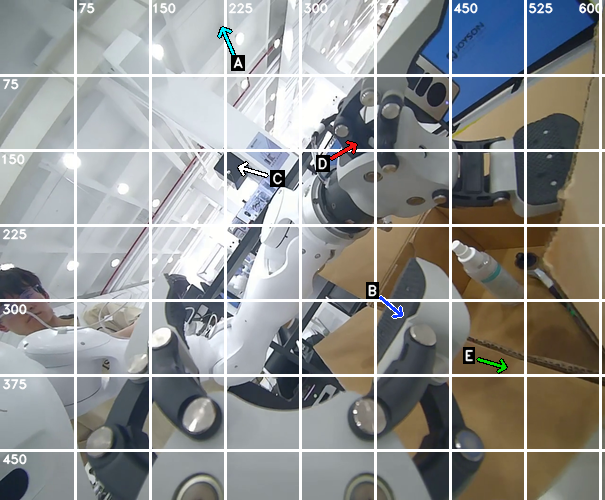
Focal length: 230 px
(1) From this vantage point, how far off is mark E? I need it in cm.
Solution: Roughly 16.8 cm.
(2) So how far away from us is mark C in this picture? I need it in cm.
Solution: 385.1 cm, roughly.
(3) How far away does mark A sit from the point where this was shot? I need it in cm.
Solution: About 380.7 cm.
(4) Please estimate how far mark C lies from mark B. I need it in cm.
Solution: Around 417.0 cm.
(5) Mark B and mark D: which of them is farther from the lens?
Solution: Mark D, by depth.
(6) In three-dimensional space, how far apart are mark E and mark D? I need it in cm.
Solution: About 20.2 cm.
